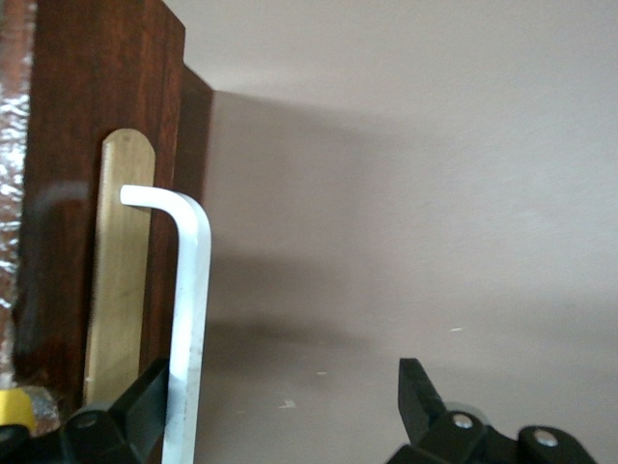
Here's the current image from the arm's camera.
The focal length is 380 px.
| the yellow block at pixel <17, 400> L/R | left |
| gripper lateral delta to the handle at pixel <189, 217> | left by 35 mm |
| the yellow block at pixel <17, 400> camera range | 118 mm |
